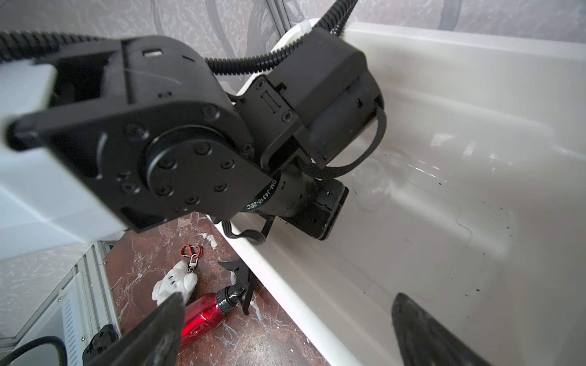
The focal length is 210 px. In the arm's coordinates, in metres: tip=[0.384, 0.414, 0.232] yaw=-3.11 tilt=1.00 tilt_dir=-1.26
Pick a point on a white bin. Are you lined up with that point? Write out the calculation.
White bin: pixel (473, 240)
Where the gripper would land, going straight down: (311, 301)
Error right in the picture: about 0.153 m
Error up in the picture: about 0.057 m
Picture right, in the arm's axes = (cos(yaw), sin(yaw)) = (cos(-3.11), sin(-3.11)) = (-1.000, -0.032)
Picture up, in the arm's axes = (-sin(yaw), cos(yaw)) = (0.032, -1.000)
Move = error right * picture right + error up * picture up = 0.153 * (-1.000, -0.032) + 0.057 * (0.032, -1.000) = (-0.151, -0.062) m
Target = tip + move = (0.384, 0.414) + (-0.151, -0.062) = (0.233, 0.352) m
Distance to move = sqrt((-0.151)^2 + (-0.062)^2) = 0.163 m
Lined up (within 0.02 m)? 0.163 >= 0.02, so no
